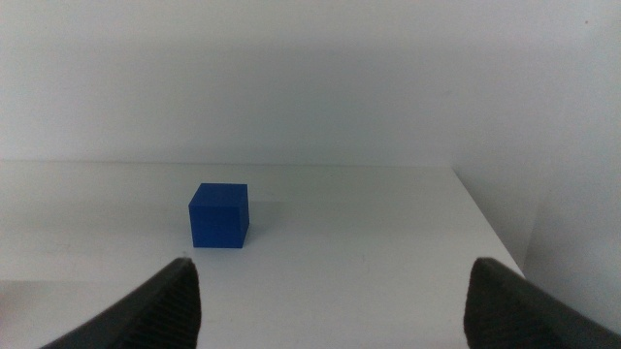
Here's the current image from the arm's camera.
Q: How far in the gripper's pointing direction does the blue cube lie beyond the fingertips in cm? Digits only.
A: 29.5
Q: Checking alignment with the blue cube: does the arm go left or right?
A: left
